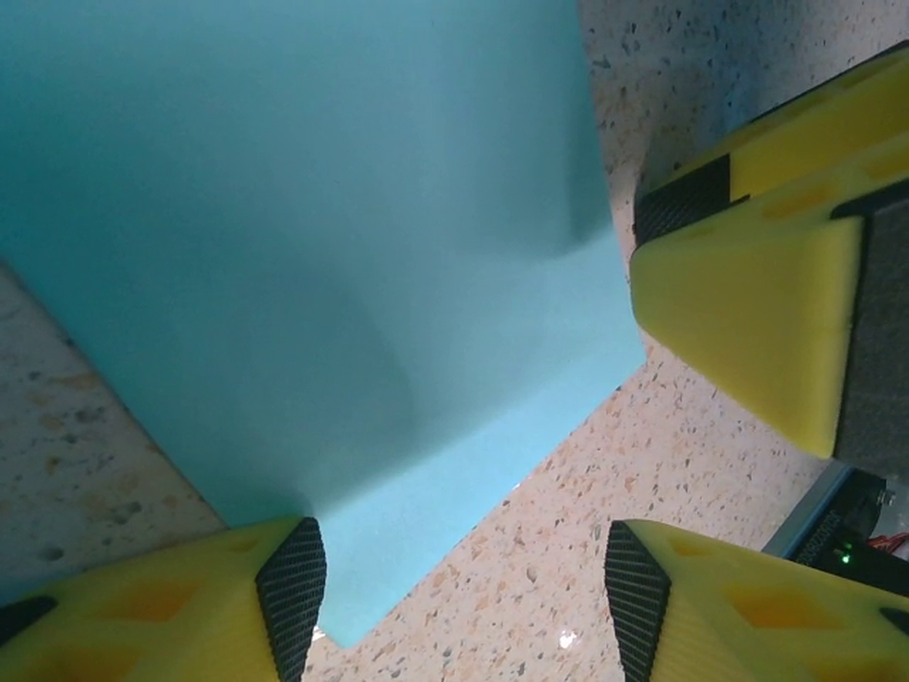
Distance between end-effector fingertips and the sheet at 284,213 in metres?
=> 0.060
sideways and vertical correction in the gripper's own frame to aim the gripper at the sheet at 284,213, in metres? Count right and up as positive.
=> -0.025, 0.053
